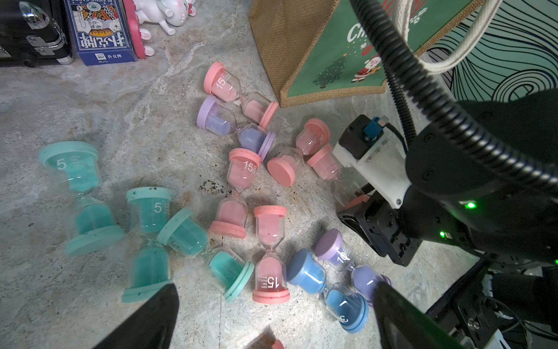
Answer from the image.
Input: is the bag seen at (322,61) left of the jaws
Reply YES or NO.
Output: NO
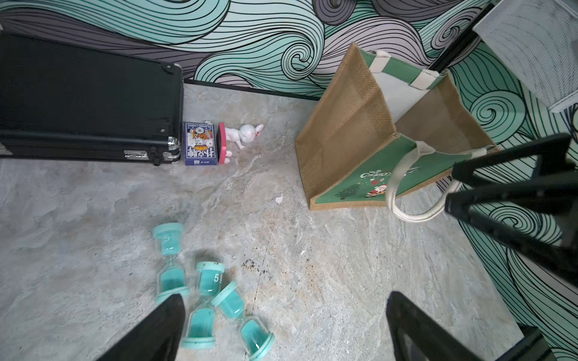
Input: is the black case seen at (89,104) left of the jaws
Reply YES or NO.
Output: YES
